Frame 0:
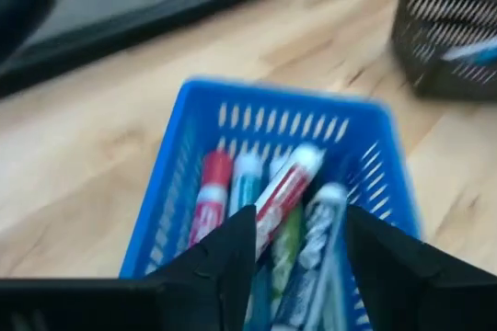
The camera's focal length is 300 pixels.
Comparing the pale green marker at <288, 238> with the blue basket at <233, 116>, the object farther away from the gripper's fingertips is the blue basket.
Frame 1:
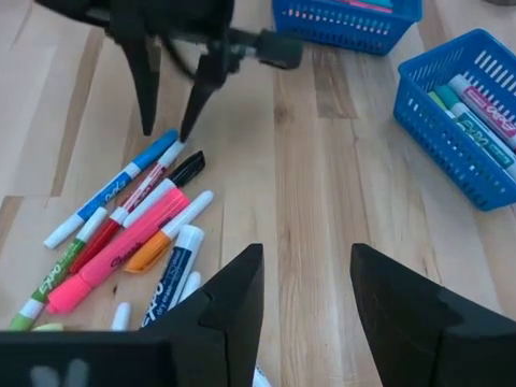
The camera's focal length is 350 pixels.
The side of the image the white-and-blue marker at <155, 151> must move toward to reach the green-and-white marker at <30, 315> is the left.
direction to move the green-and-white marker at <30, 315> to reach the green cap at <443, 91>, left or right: right
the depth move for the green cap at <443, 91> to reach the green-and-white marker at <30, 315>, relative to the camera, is closer
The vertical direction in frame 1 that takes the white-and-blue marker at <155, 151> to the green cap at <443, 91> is up.
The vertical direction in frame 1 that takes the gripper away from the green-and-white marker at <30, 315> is up.
